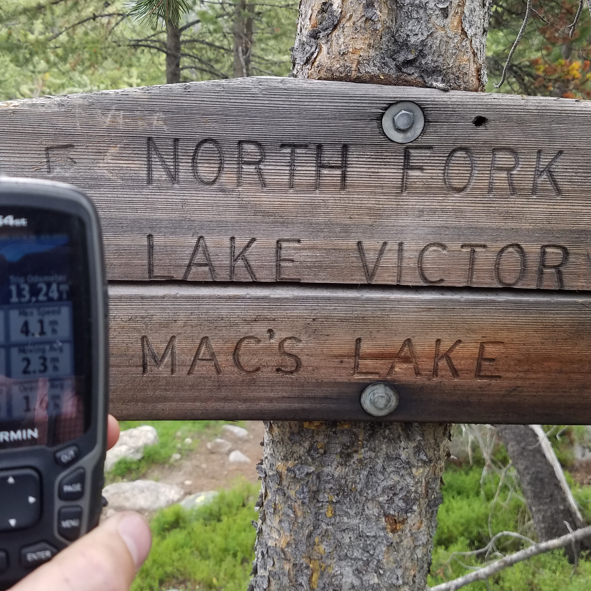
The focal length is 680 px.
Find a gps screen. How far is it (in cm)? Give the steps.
Pixel: (5, 329)
Edges: (5, 446), (7, 207)
Apparent size = √((7 - 5)² + (446 - 207)²) = 239 px
Physical size ≈ 7.2 cm
Depth = focal length · physical size / apparent size = 680 · 7.2 / 239 = 20.5 cm
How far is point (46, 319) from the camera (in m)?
0.210
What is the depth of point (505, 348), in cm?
26.6
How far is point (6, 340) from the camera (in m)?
0.209
